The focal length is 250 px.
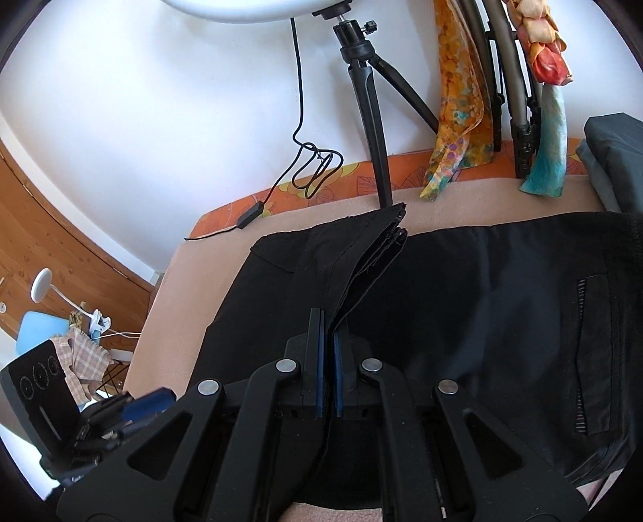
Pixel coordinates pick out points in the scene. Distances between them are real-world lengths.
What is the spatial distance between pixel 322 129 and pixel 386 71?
0.148 m

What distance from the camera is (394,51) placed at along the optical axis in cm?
19.4

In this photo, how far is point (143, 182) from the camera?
541 millimetres

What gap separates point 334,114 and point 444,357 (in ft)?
1.001

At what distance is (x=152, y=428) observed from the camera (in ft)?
0.144

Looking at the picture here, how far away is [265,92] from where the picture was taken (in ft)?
0.926

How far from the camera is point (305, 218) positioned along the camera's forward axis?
334 millimetres

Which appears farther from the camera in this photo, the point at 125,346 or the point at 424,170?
the point at 125,346

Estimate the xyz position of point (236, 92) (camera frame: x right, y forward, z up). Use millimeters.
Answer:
(-122, 285, 232)

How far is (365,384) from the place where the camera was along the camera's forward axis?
0.072m

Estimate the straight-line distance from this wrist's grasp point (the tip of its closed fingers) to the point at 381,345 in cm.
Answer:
7.4

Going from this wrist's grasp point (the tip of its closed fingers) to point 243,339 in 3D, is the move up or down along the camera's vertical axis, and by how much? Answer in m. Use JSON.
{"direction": "down", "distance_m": 0.056}

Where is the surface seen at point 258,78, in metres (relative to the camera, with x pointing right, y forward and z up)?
(-0.085, 0.263, 0.234)

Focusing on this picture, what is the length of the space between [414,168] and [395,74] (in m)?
0.128

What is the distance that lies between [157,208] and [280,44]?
65.1cm

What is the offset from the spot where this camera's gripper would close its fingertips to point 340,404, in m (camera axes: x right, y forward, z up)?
(0.004, -0.064, -0.008)

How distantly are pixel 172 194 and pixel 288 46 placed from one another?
0.504 metres

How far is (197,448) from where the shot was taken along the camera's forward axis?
0.136 feet

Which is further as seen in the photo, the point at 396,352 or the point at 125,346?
the point at 125,346

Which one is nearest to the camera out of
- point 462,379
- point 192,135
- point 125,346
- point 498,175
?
point 462,379

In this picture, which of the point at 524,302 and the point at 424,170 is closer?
the point at 524,302

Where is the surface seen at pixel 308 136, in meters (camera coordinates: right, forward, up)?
(-0.020, 0.337, 0.174)

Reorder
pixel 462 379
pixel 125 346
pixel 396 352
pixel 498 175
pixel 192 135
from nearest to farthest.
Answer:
pixel 462 379 < pixel 396 352 < pixel 498 175 < pixel 192 135 < pixel 125 346

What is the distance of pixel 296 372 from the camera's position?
0.075 m

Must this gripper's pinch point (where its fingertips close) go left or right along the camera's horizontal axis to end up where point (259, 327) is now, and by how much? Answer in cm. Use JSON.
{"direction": "left", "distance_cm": 6.7}

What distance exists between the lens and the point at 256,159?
401 millimetres

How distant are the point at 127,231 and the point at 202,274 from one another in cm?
92.5
